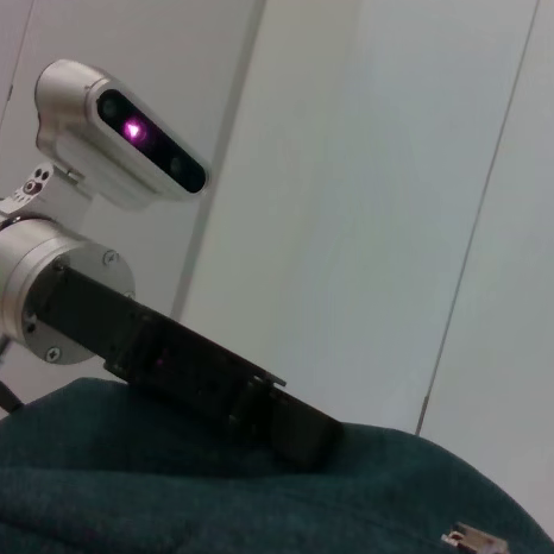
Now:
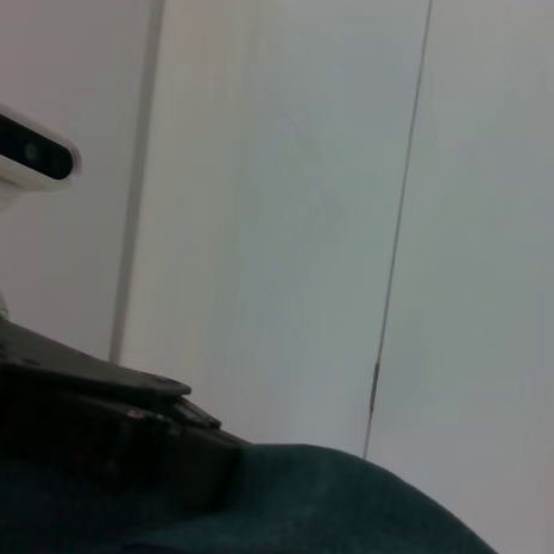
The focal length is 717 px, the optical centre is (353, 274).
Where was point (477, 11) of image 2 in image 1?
out of view
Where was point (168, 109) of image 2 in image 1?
[253, 133]
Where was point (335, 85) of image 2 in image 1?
[421, 128]
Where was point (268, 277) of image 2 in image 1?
[331, 300]
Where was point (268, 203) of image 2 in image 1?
[340, 231]
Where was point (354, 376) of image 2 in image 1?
[406, 403]
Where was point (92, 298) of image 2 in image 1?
[155, 301]
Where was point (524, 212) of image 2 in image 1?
out of view
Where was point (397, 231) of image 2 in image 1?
[465, 270]
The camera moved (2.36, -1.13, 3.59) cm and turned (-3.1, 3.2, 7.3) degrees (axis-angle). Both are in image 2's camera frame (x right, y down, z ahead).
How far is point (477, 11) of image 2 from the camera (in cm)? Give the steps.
Match in image 1: out of view, so can't triangulate
Depth ≈ 54.4 cm
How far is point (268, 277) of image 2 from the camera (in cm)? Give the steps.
Match in image 1: (331, 300)
Lens distortion: small
Without the rotation = (331, 300) rotated by (3.1, -3.2, -7.3) degrees = (292, 266)
Disparity in x = 292 − 268 = 24 px
Pixels from centre = 292 − 353 = -61 px
Depth = (focal length × move right − pixels from centre × move ahead) / disparity = (717 × 2.36 − (-61) × 3.59) / 24 = (1692.12 − (-218.99)) / 24 = 1911.11 / 24 = 79.6 cm
